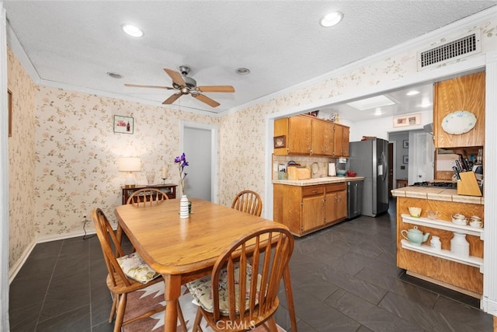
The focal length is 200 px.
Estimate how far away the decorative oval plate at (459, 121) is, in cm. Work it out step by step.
Opposite edges: (441, 122), (476, 122)
Physical size ≈ 31.1 cm
Apparent size = 476 - 441 = 35 px
Depth = focal length × physical size / apparent size = 200 × 31.1 / 35 = 177.7 cm
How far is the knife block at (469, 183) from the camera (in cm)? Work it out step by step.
Opposite edges: (469, 171), (469, 196)
Physical size ≈ 21.9 cm
Apparent size = 196 - 171 = 25 px
Depth = focal length × physical size / apparent size = 200 × 21.9 / 25 = 175.2 cm
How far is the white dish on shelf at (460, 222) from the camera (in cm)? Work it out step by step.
Opposite edges: (451, 221), (467, 222)
Physical size ≈ 13.3 cm
Apparent size = √((467 - 451)² + (222 - 221)²) = 16 px
Depth = focal length × physical size / apparent size = 200 × 13.3 / 16 = 166.2 cm
